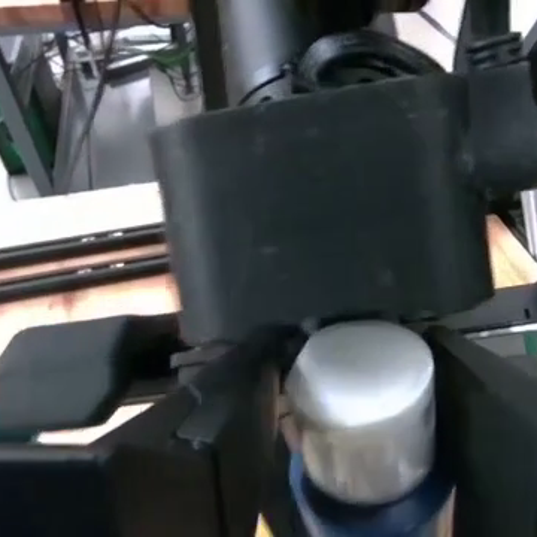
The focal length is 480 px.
**How far away does the white cap at (x=361, y=406) sit from the point where this was shot in centimetres?**
7.9 cm

